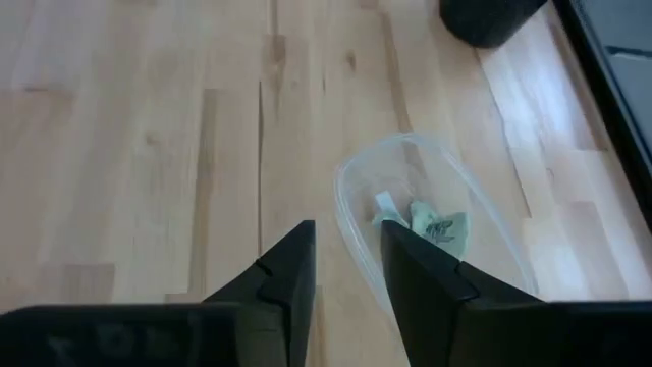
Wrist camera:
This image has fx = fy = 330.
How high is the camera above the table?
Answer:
9.1 inches
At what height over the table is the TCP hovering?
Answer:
5.0 inches
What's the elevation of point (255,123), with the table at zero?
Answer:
0.0 inches
